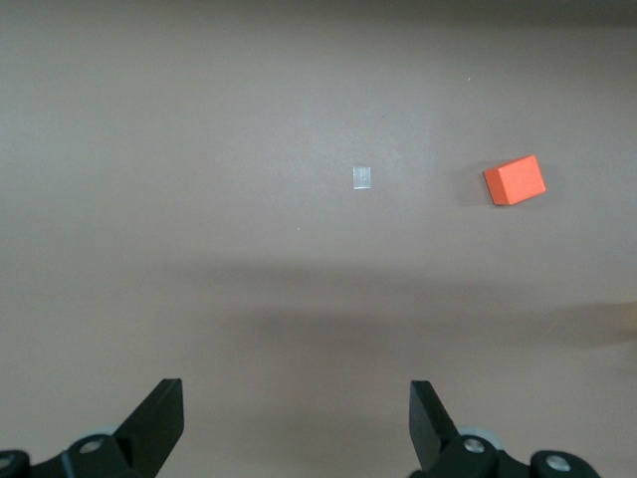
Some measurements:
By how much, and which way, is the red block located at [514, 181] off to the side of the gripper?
25.3 centimetres to the right
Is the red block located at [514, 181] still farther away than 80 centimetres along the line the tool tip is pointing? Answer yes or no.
No
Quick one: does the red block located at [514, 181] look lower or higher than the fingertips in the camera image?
Higher
